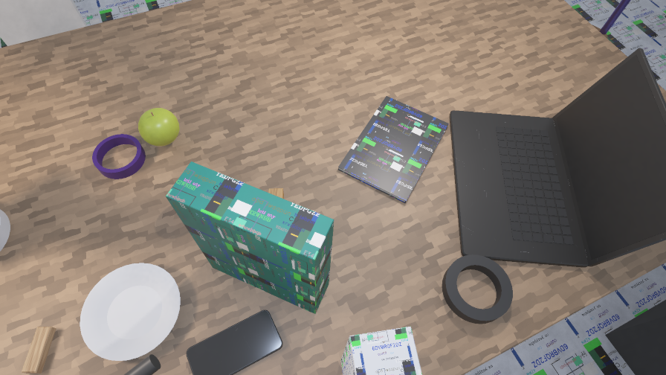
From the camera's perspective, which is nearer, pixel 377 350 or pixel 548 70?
pixel 377 350

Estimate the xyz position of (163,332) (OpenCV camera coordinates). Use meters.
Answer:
(-0.269, 0.230, 0.660)

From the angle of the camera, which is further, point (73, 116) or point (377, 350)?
point (73, 116)

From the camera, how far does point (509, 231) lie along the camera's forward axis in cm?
77.3

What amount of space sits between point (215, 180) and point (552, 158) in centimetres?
69.3

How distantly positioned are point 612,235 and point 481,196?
222mm

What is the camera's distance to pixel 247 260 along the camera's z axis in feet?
1.936

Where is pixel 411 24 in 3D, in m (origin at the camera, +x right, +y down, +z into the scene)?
(0.202, -0.418, 1.068)

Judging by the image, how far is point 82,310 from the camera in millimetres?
668

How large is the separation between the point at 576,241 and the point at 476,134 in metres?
0.282

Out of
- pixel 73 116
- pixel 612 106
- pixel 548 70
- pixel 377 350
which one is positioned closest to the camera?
pixel 377 350

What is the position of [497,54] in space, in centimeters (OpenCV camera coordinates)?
(40.6, -32.7, 102.4)

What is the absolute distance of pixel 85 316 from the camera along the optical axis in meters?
0.666

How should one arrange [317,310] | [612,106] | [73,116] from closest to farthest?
[317,310] → [612,106] → [73,116]

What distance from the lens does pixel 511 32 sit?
1.067 meters

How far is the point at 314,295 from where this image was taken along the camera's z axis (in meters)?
0.596

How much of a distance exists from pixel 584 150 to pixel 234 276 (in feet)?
2.306

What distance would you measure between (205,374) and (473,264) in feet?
1.559

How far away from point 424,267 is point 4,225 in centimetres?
75.3

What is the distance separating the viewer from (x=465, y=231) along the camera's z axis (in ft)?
2.527

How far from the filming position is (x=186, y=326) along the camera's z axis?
2.235 ft

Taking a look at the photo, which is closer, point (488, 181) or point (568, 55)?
point (488, 181)

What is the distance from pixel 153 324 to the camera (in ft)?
2.223
